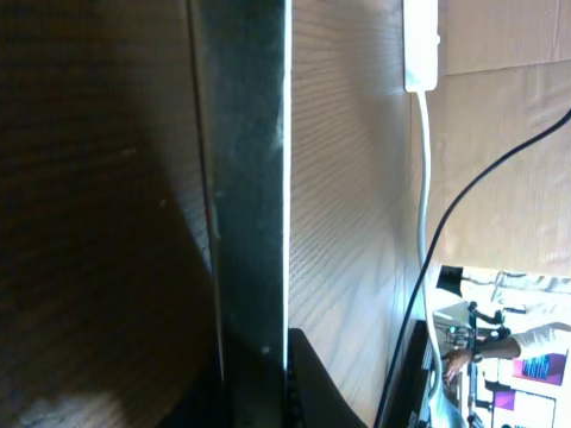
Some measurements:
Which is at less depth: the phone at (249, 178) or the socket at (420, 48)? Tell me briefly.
The phone, by the look of it.
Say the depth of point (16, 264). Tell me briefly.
Point (16, 264) sits about 0.070 m away.
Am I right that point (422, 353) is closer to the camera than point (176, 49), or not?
no
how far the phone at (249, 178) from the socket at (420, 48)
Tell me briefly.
approx 0.399 m
